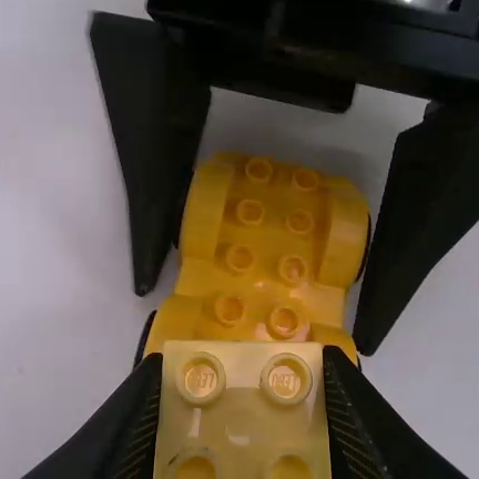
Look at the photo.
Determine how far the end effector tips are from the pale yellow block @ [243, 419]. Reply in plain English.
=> The distance from the fingertips to the pale yellow block @ [243, 419] is 14 mm.
